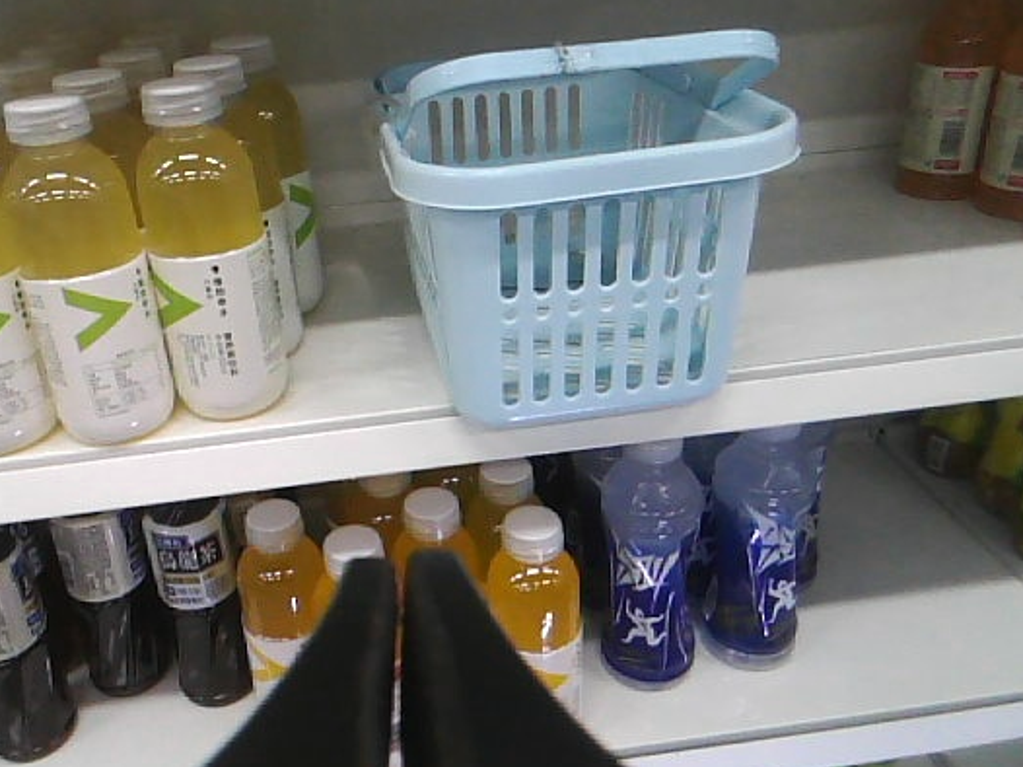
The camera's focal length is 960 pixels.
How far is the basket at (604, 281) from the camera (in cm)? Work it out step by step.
True size ≈ 19.2 cm
Opposite edges: (579, 45), (618, 413)
Size in pixels = sqrt((618 - 579)^2 + (413 - 45)^2) = 370 px
Distance from the camera = focal length * true size / size in pixels = 960 * 19.2 / 370 = 49.8 cm
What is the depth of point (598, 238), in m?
0.458
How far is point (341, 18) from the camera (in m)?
0.781
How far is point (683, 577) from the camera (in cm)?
70.1
